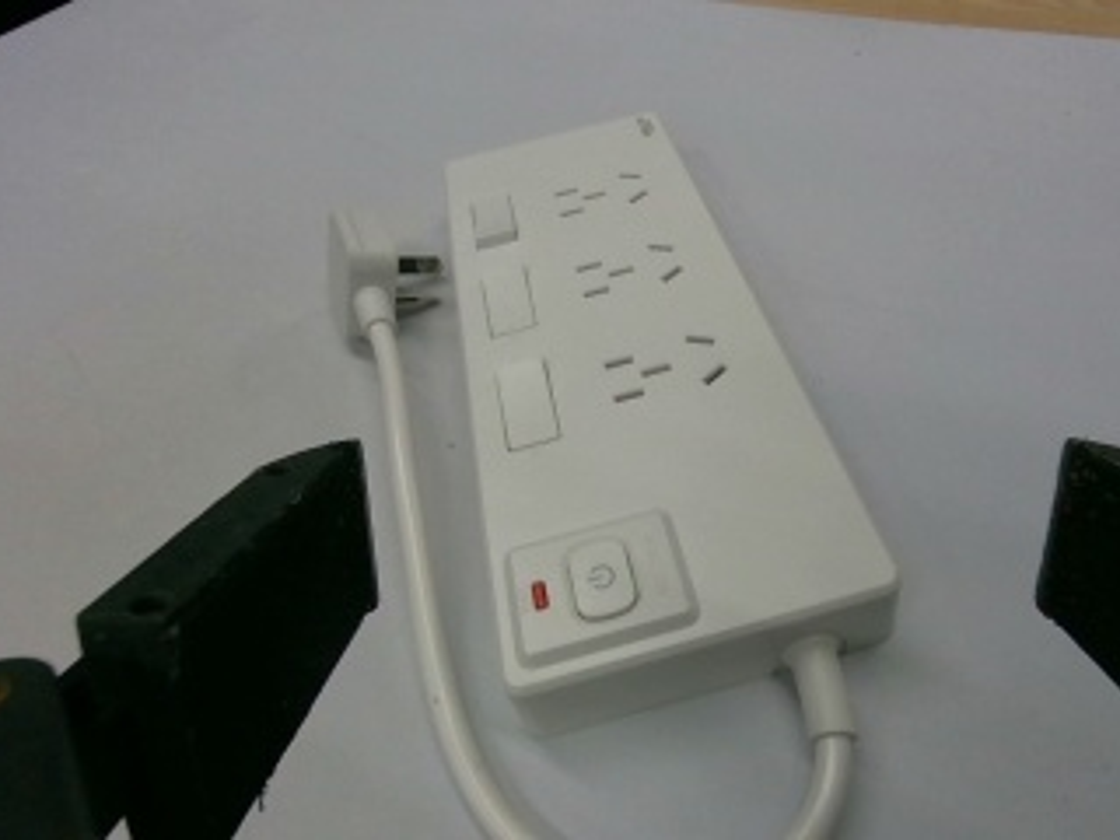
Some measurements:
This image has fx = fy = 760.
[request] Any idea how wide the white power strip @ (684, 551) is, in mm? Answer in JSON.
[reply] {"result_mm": 84}
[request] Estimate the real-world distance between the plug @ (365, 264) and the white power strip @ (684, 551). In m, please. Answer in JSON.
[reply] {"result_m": 0.146}
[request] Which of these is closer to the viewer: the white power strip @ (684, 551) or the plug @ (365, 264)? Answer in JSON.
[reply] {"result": "white power strip"}
